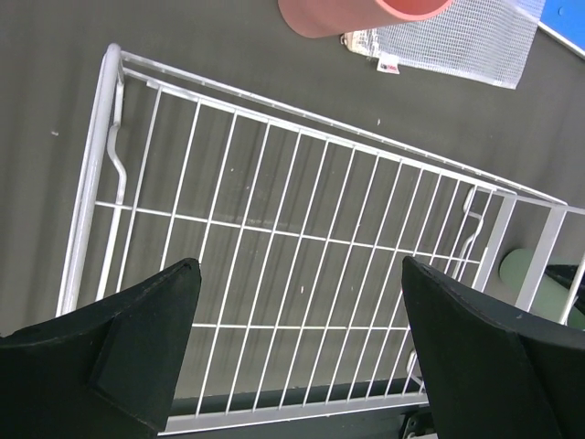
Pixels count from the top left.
[request] Hey, is the hand aimed at the pink cup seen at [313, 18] to within about 1.1 centimetres? Return JSON.
[reply] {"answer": false}
[request] Hey, is the hand aimed at the dish rack seen at [299, 208] to within about 5 centimetres? Return JSON.
[reply] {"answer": false}
[request] Compute the depth of the dish rack seen at [299, 208] in camera coordinates. Measure in cm. Return JSON.
[reply] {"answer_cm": 34.2}
